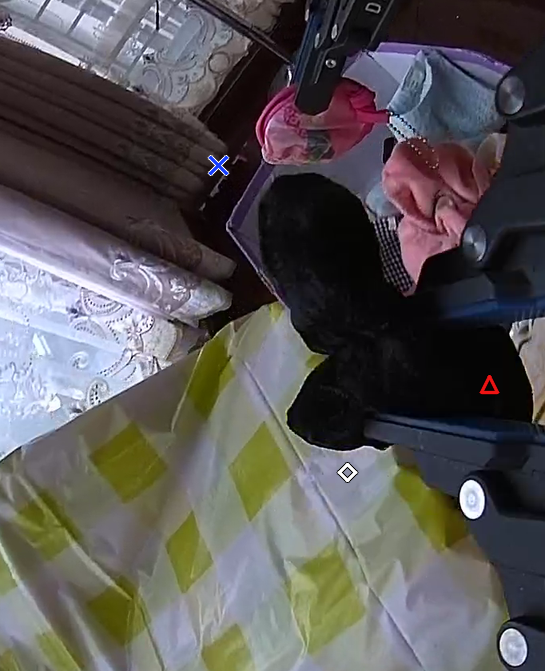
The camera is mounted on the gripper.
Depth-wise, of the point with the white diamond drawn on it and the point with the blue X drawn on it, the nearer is the point with the white diamond drawn on it.
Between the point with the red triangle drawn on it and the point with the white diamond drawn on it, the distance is 21.4 centimeters.
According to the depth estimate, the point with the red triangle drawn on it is 9.9 centimeters from the camera.
